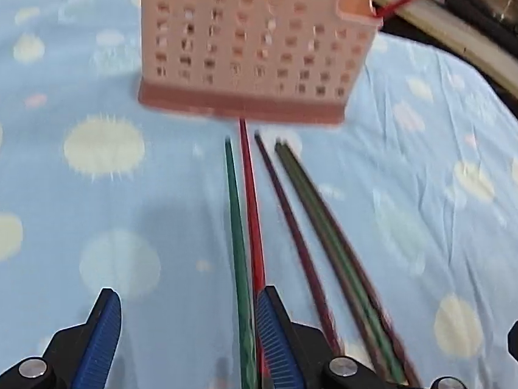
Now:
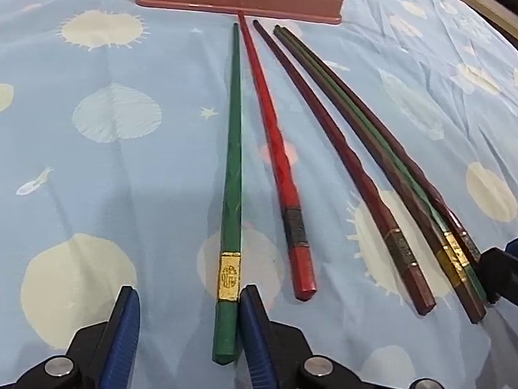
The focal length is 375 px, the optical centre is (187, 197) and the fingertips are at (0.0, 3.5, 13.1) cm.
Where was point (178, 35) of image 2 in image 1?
[179, 157]
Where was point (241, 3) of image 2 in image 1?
[244, 107]
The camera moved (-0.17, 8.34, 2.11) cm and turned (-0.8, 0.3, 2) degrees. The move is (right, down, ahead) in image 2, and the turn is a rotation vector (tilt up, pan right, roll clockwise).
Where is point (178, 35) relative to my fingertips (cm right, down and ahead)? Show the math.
In image 1: (179, 157)
Lens distortion: too large to triangulate
Depth ≈ 25.2 cm
Right of the camera ≈ -0.6 cm
Down from the camera ≈ -11.6 cm
Offset = (right, down, depth) - fingertips = (-0.6, -11.6, 25.2) - (0.0, 3.5, 13.1) = (-0.6, -15.1, 12.1) cm
Is that point where the fingertips would close? no
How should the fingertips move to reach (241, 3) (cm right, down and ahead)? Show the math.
In image 1: (244, 107)
Lens distortion: too large to triangulate
Depth ≈ 28.2 cm
Right of the camera ≈ 4.5 cm
Down from the camera ≈ -16.2 cm
Offset = (right, down, depth) - fingertips = (4.5, -16.2, 28.2) - (0.0, 3.5, 13.1) = (4.5, -19.7, 15.1) cm
Is that point where the fingertips would close? no
